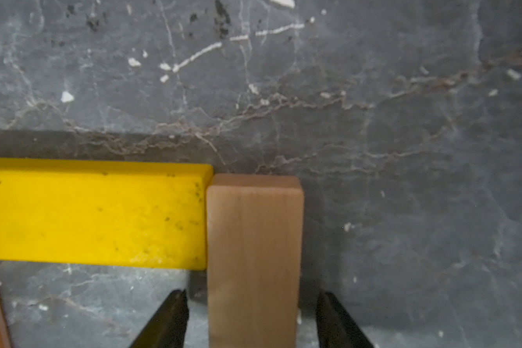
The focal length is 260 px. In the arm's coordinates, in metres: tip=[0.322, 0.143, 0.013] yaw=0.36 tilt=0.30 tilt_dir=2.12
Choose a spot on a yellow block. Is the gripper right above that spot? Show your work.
Yellow block: pixel (15, 209)
Spot straight below the gripper: (257, 303)
Offset right in the picture ≈ -0.076 m
Offset up in the picture ≈ 0.035 m
Picture right, in the arm's axes = (cos(yaw), sin(yaw)) = (cos(0.36), sin(0.36)) = (0.936, 0.352)
Picture up, in the arm's axes = (-sin(yaw), cos(yaw)) = (-0.352, 0.936)
Move = offset right × picture right + offset up × picture up = -0.076 × (0.936, 0.352) + 0.035 × (-0.352, 0.936) = (-0.083, 0.006) m
Goal = tip + move = (0.322, 0.143) + (-0.083, 0.006) = (0.239, 0.149) m
Distance to move = √((-0.083)² + 0.006²) = 0.083 m
Lined up (within 0.02 m)? 0.083 ≥ 0.02, so no
